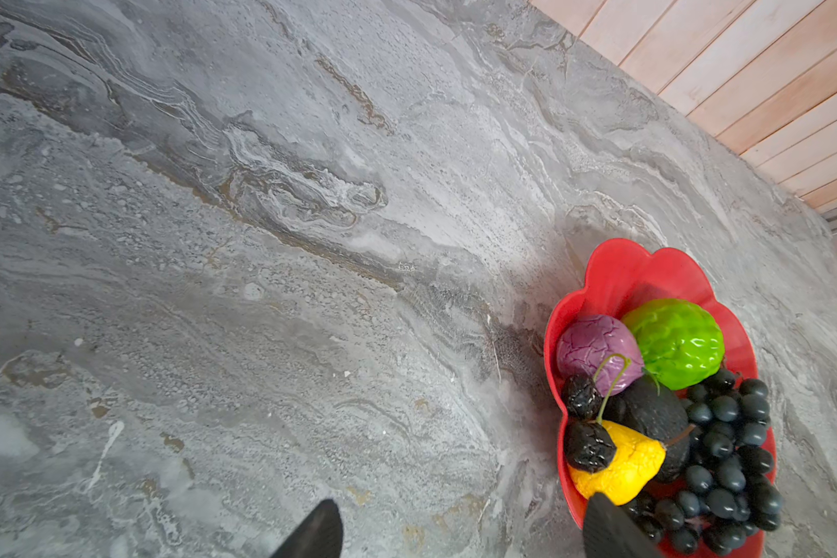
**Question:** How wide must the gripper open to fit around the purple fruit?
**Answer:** My estimate is 47 mm.

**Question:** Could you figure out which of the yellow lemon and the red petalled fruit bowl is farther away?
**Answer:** The red petalled fruit bowl is the farther one.

